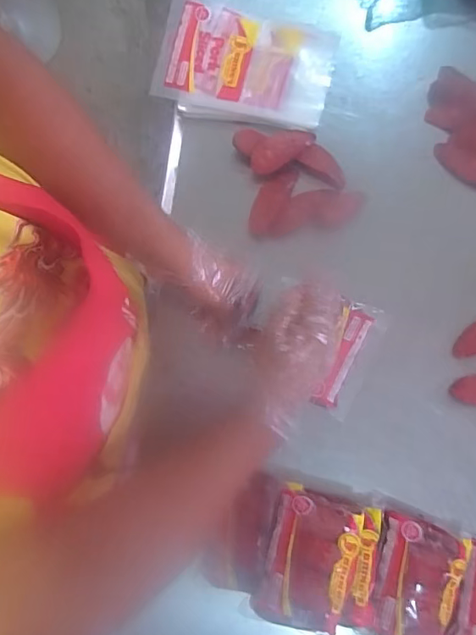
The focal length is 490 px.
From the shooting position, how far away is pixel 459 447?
60.7 centimetres

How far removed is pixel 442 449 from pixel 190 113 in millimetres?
565

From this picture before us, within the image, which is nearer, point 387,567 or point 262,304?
point 387,567

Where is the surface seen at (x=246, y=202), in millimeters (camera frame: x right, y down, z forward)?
(11, -162, 700)

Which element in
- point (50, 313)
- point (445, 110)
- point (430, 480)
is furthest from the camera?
point (445, 110)

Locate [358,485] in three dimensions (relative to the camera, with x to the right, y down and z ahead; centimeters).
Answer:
(14.6, 20.3, 58.9)

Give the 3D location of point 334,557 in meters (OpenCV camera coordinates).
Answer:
(0.100, 0.250, 0.505)

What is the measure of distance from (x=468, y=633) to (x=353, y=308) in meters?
0.383

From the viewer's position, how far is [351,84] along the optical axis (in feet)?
2.322

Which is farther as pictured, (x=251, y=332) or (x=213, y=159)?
(x=213, y=159)

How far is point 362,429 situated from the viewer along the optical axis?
0.611 meters

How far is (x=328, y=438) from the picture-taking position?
23.69 inches

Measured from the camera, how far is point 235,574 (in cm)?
53.6

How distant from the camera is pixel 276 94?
692 millimetres

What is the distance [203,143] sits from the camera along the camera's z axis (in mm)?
706

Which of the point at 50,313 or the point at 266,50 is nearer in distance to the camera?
the point at 50,313

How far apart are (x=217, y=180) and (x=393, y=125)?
25.8 centimetres

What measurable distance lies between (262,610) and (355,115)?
0.635 meters

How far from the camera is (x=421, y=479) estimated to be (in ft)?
1.955

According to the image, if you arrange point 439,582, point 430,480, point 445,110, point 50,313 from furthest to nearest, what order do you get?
1. point 445,110
2. point 430,480
3. point 439,582
4. point 50,313

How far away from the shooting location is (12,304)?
1.056 ft

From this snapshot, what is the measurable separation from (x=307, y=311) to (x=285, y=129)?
11.25 inches

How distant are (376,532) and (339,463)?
0.282 feet
